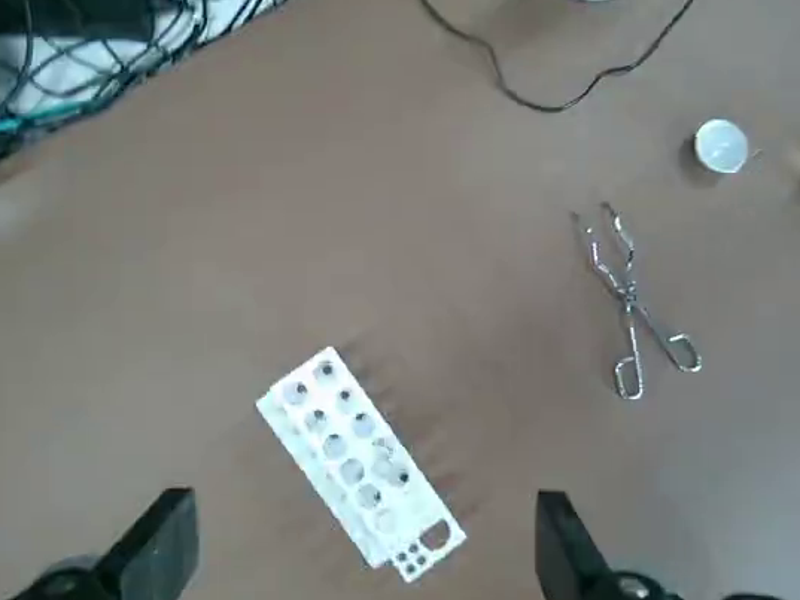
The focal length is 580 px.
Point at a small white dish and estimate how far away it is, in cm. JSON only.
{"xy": [720, 140], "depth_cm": 70.0}
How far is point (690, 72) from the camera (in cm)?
72.5
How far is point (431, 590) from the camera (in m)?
0.628
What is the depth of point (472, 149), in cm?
68.2
